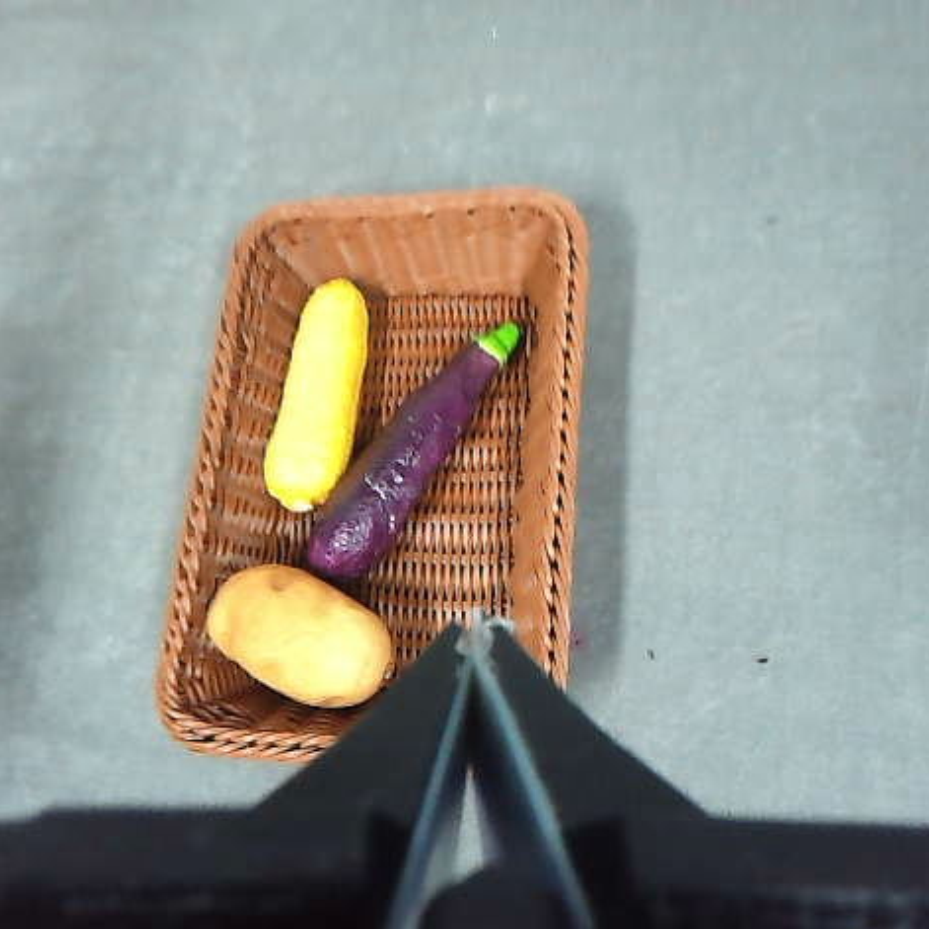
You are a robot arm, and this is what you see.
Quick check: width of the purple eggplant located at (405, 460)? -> 3.3 centimeters
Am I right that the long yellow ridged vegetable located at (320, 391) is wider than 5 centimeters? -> no
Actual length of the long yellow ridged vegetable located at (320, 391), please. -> 13.0 centimeters
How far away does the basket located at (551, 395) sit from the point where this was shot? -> 43.2 centimeters
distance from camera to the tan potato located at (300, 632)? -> 40.5 centimeters
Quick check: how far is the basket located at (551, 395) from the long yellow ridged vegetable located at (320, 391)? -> 12.0 centimeters
